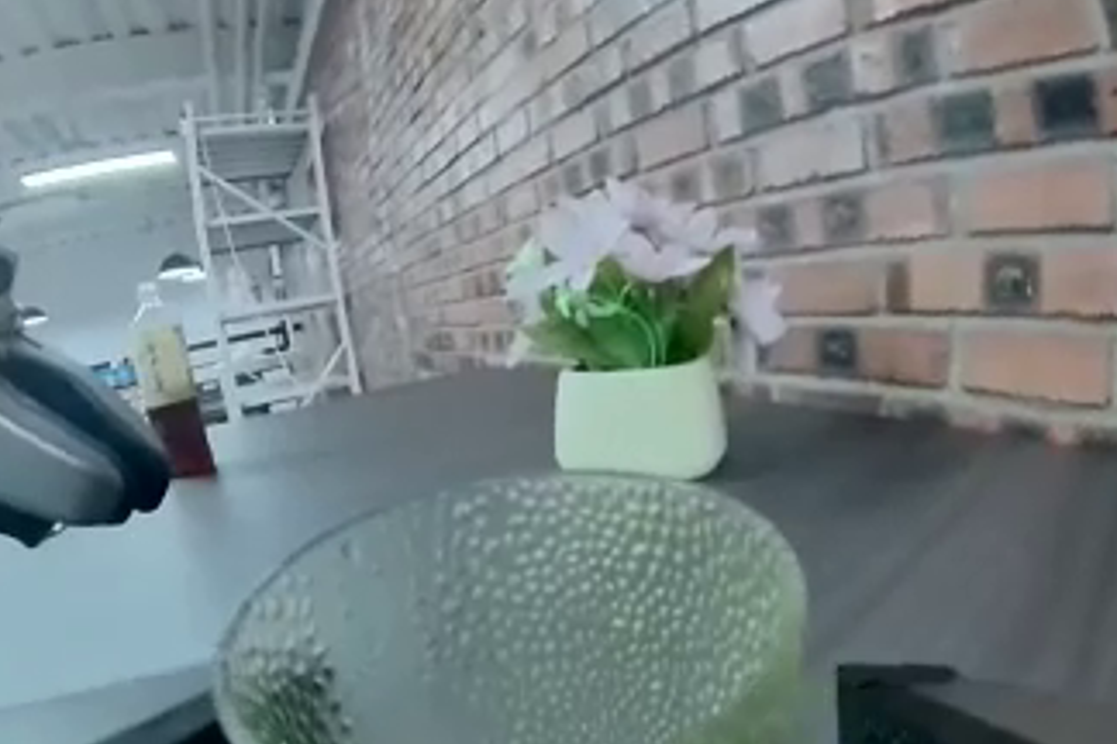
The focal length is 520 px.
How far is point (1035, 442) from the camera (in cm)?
30.3
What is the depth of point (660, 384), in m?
0.338
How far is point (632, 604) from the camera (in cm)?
10.3
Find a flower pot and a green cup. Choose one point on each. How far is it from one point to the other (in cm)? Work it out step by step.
Flower pot: at (656, 418), depth ~ 34.0 cm
Green cup: at (511, 704), depth ~ 10.7 cm
Difference in the image plane ~ 9.6 cm
Depth difference = 34.0 - 10.7 = 23.3 cm
Distance = sqrt(difference in the image plane**2 + depth difference**2) = sqrt(9.6**2 + 23.3**2) = 25.2 cm
